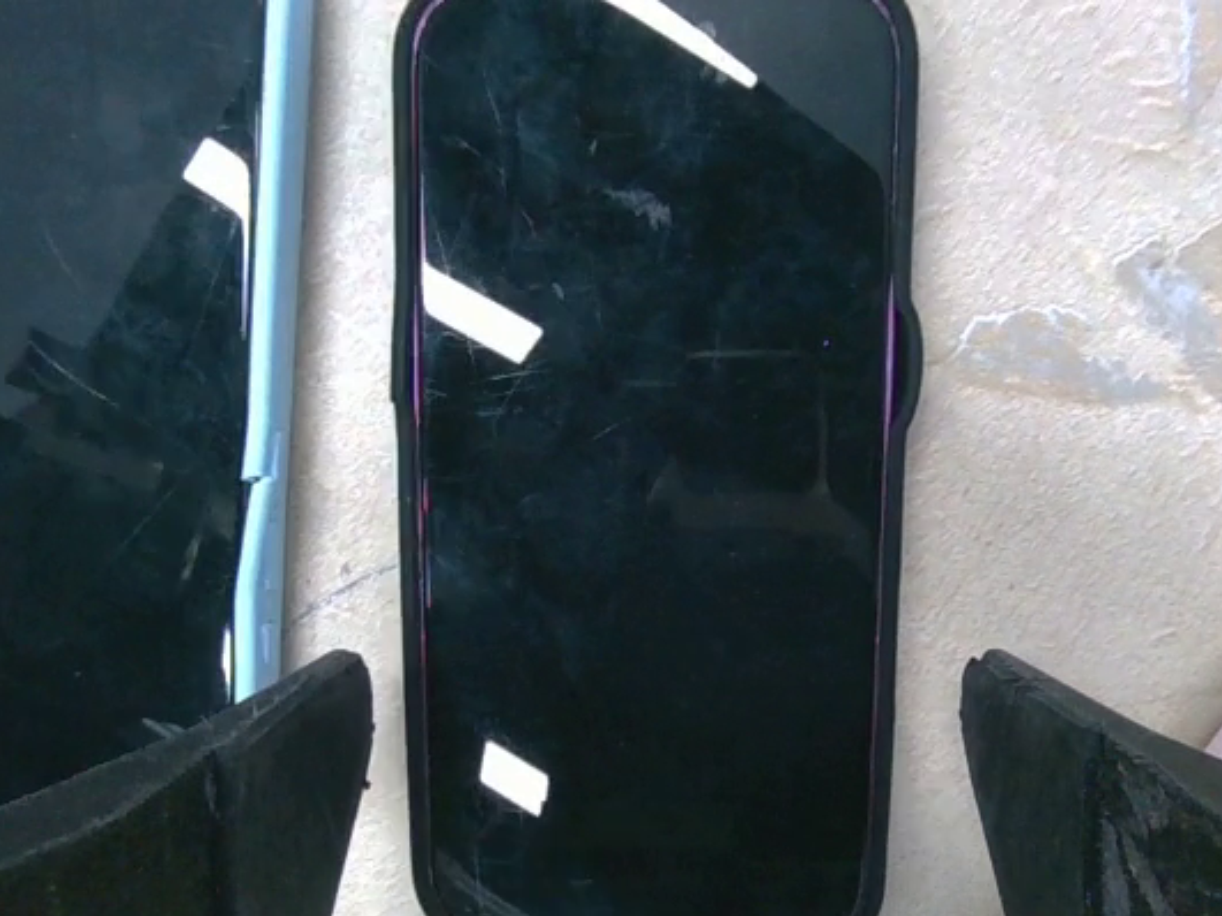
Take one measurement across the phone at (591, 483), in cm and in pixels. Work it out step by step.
Actual size ≈ 7.4 cm
Endpoints: (401, 483), (900, 483)
Size in pixels = 900 - 401 = 499 px
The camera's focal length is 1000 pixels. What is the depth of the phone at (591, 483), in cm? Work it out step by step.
Distance = focal length × actual size / size in pixels = 1000 × 7.4 / 499 = 14.8 cm
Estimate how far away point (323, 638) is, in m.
0.165
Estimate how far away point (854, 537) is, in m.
0.152
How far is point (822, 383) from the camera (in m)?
0.147
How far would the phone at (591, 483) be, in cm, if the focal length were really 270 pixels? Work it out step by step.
Distance = focal length × actual size / size in pixels = 270 × 7.4 / 499 = 4.0 cm
